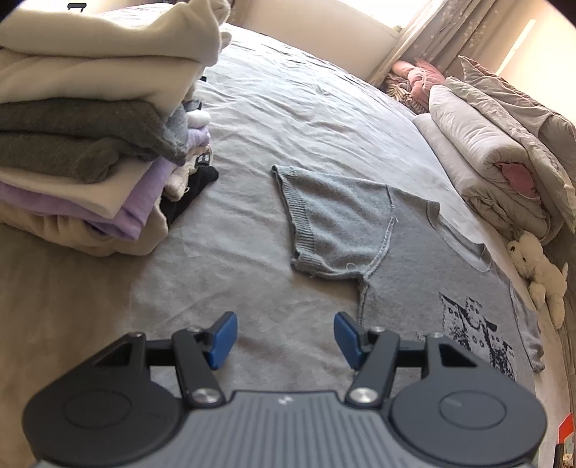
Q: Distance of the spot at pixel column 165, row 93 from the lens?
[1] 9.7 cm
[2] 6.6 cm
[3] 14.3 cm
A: 1
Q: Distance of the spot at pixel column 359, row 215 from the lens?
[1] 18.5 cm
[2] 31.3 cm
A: 2
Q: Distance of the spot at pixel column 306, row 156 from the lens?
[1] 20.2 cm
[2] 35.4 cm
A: 2
